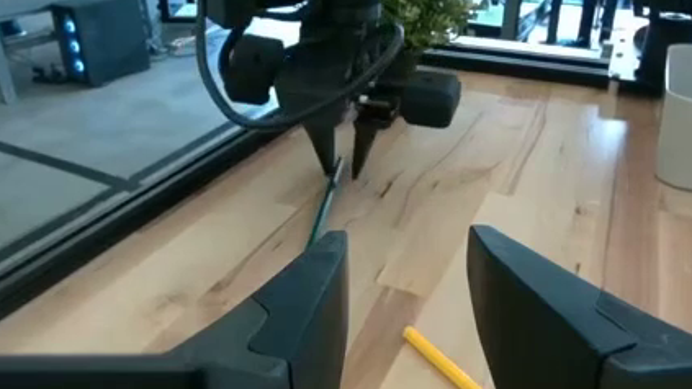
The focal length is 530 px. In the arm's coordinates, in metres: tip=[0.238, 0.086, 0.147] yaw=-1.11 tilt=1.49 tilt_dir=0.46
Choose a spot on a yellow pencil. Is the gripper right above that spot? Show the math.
Yellow pencil: at (470, 388)
Going straight down, the gripper lands: below the image
Error right in the image ≈ 0.049 m
Error up in the image ≈ 0.108 m
Image right, in the arm's axes = (cos(yaw), sin(yaw)) = (cos(-1.11), sin(-1.11)) = (0.445, -0.896)
Image up, in the arm's axes = (-sin(yaw), cos(yaw)) = (0.896, 0.445)
Move = error right · image right + error up · image up = 0.049 · (0.445, -0.896) + 0.108 · (0.896, 0.445) = (0.119, 0.004) m
Goal = tip + move = (0.238, 0.086) + (0.119, 0.004) = (0.357, 0.090) m
Length of the move = √(0.119² + 0.004²) = 0.119 m
Lined up (within 0.02 m)? 0.119 ≥ 0.02, so no
